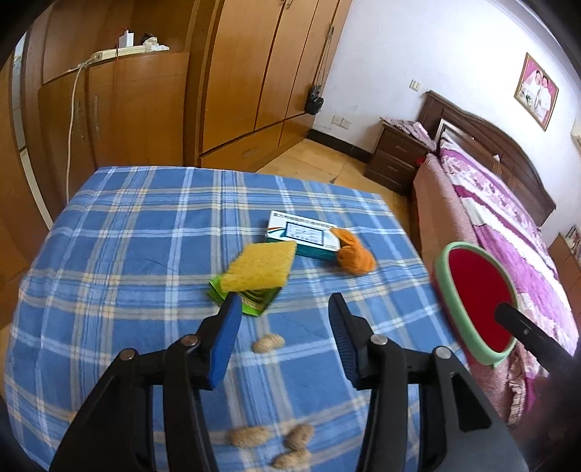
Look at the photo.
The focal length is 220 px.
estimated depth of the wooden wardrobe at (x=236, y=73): 66.3 cm.
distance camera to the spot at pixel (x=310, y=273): 24.9 cm.
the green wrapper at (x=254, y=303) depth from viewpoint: 20.0 cm.
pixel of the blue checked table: (x=127, y=236)
